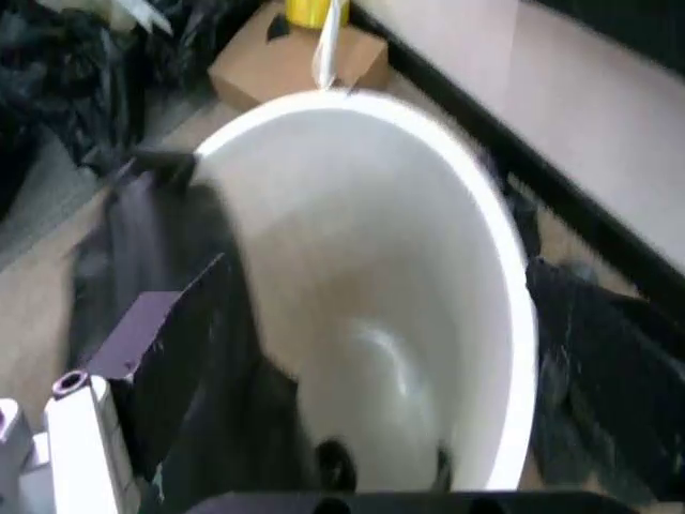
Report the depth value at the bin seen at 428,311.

31.5cm.

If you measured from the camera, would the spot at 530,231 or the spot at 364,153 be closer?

The spot at 364,153.

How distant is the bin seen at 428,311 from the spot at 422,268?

3.7cm.

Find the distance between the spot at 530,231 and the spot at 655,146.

15.3cm.

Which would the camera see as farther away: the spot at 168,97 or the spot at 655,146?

The spot at 168,97.

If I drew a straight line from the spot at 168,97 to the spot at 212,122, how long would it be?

10.1cm.

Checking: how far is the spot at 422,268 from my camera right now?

29.6cm.

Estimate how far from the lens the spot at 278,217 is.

30.6cm.

